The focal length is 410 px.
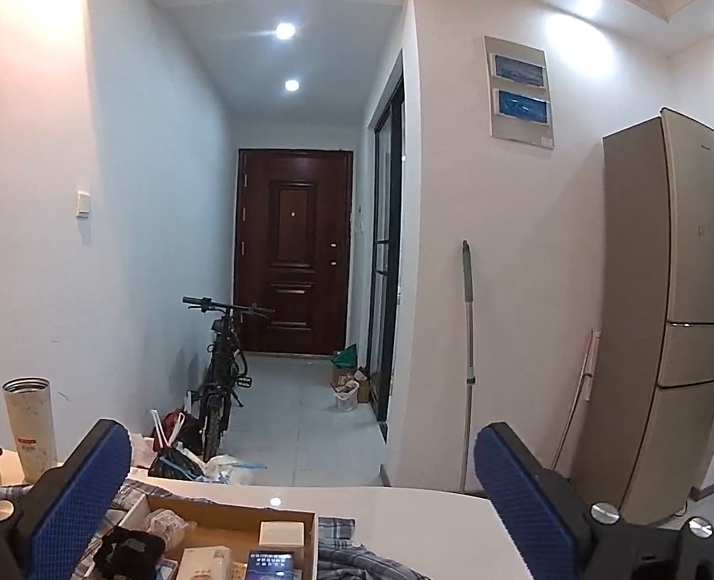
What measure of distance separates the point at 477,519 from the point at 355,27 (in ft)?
7.79

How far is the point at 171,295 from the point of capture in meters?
2.28

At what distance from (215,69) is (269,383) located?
8.471 ft

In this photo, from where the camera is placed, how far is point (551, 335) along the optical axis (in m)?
1.68

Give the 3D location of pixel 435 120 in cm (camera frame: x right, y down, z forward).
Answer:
(33.9, -69.2, 156.6)

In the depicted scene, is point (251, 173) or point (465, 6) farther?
point (251, 173)

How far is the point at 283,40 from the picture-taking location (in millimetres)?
2201

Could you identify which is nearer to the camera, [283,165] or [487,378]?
[487,378]

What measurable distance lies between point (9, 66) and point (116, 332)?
3.937 ft

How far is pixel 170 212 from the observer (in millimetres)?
2186

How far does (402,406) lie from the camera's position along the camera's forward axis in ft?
5.63

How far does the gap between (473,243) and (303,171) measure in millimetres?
2953

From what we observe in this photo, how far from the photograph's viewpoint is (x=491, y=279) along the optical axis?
163.2 centimetres

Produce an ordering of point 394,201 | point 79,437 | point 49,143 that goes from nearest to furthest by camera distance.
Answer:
point 49,143 < point 79,437 < point 394,201

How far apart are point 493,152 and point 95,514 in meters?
1.77

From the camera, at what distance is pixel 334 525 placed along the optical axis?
511 mm

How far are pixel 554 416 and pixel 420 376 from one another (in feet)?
2.38

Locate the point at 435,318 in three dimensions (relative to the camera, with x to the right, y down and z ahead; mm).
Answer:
(315, 111, 1616)

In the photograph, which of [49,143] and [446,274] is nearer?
[49,143]

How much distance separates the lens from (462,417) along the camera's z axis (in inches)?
65.00

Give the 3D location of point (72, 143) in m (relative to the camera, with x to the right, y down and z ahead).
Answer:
(-0.951, -0.521, 1.089)

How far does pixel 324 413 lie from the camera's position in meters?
2.81

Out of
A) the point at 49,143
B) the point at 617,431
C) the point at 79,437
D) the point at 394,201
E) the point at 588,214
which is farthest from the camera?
the point at 394,201
